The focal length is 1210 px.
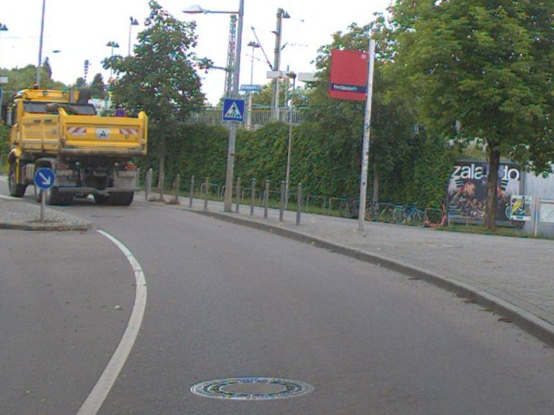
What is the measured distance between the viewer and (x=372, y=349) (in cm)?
1027

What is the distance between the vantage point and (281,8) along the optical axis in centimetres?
7302

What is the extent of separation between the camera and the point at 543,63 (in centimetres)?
3676

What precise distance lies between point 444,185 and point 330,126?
5.90 metres

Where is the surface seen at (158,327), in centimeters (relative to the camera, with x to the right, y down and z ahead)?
(-109, 106, 1148)

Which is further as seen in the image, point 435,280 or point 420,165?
point 420,165

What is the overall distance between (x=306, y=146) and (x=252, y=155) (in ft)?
10.5

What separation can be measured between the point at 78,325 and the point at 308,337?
7.35 feet

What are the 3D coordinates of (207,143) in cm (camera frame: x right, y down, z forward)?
(-360, -319, 6340)

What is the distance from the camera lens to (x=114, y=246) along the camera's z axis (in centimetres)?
2093

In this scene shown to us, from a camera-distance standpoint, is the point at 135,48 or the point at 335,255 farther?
the point at 135,48

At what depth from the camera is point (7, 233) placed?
23.3m

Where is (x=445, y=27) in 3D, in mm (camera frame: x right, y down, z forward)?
(4921, -5048, 35048)

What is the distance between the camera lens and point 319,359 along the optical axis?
9.77m

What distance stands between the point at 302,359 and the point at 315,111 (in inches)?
1791

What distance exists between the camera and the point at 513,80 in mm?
35811

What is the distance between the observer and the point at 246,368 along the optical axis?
925cm

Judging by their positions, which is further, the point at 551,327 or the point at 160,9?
the point at 160,9

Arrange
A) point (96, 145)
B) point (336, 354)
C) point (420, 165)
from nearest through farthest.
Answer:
point (336, 354) → point (96, 145) → point (420, 165)

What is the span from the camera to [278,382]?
8.77 metres

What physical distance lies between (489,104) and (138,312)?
2590 centimetres

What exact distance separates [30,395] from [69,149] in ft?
89.4

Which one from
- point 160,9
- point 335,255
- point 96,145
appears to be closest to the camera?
point 335,255
